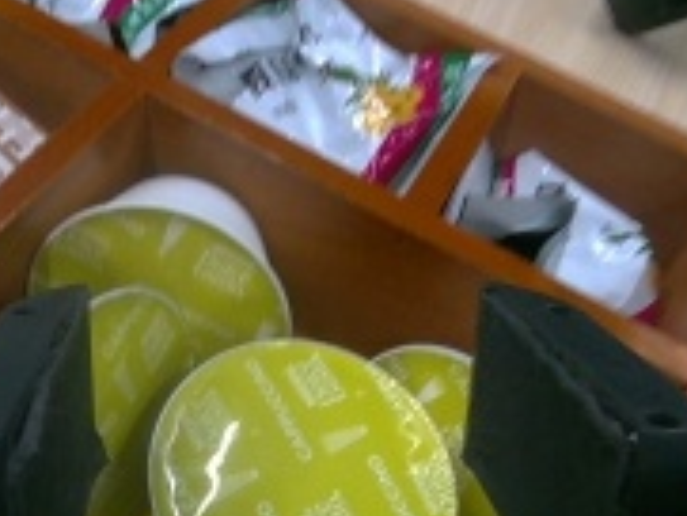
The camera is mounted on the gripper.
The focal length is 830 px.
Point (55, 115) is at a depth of 18.1 cm.
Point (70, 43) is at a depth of 17.2 cm.
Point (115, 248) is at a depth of 15.2 cm.
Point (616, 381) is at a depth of 8.2 cm.
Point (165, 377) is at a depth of 15.1 cm.
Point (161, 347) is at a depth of 14.9 cm.
